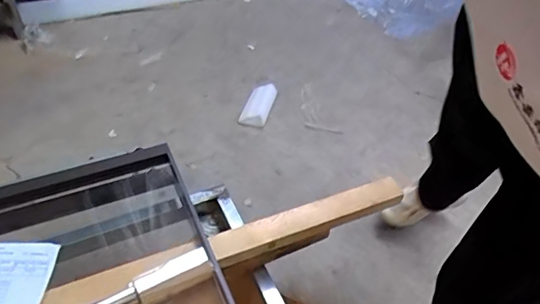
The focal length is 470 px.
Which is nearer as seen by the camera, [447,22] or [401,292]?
[401,292]

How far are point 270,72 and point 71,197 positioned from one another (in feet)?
3.385

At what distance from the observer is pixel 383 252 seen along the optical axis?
130.3 cm

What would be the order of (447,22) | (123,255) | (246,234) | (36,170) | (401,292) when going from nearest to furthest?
(246,234)
(123,255)
(401,292)
(36,170)
(447,22)

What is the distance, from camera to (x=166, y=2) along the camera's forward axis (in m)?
2.252

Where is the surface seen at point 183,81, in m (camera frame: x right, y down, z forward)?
(-0.337, -0.274, 1.824)

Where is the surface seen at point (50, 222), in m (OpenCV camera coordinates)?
(-0.488, 0.155, 1.044)

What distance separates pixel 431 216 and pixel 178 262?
736 millimetres

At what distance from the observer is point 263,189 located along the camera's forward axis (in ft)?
4.741

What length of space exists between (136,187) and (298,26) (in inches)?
51.30

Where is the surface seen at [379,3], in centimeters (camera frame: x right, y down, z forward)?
(54.2, -73.4, 232.2)

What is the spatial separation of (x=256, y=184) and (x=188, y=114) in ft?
1.328

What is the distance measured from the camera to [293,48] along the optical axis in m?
2.027

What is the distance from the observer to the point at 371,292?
4.041ft

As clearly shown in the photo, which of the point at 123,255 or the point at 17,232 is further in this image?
the point at 123,255

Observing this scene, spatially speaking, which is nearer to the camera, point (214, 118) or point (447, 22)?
point (214, 118)

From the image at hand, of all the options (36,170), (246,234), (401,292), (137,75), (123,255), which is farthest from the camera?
(137,75)

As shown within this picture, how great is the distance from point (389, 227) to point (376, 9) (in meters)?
1.303

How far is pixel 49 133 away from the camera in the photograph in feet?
4.982

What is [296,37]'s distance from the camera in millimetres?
2090

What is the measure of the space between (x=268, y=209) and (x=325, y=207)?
0.393m

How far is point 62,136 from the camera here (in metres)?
1.500

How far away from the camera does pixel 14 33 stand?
1894 millimetres
